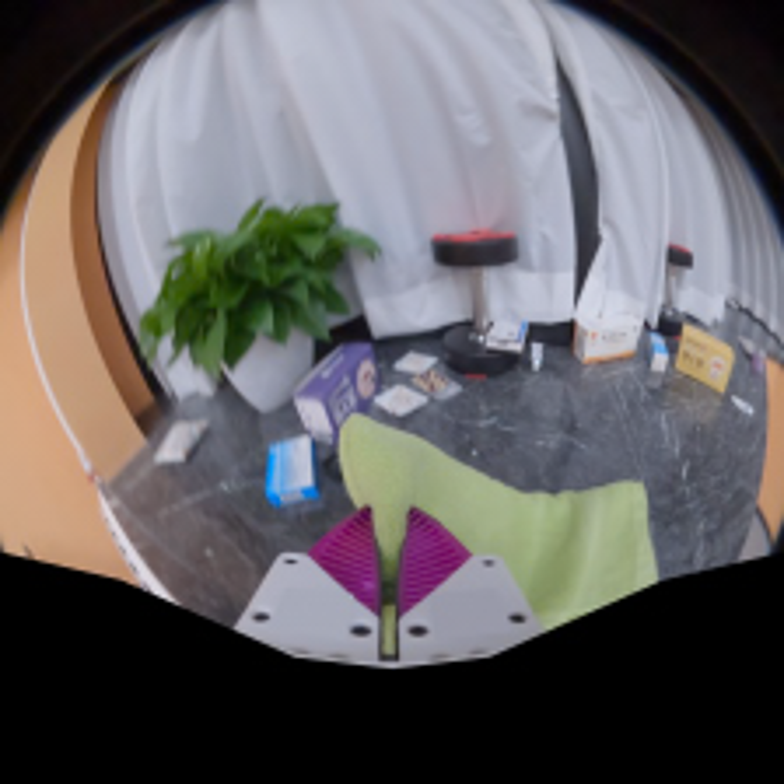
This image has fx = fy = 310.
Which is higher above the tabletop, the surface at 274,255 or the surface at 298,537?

The surface at 274,255

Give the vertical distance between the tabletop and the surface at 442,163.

40.6 centimetres

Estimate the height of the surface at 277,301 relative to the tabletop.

22.4 centimetres

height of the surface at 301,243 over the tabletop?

30.3 centimetres

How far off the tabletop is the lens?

32.5 centimetres

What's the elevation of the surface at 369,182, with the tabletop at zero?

38.7 centimetres

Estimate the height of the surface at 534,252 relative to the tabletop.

21.7 centimetres

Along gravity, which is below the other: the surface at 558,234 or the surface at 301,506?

The surface at 301,506

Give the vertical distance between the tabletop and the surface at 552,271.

18.0 centimetres

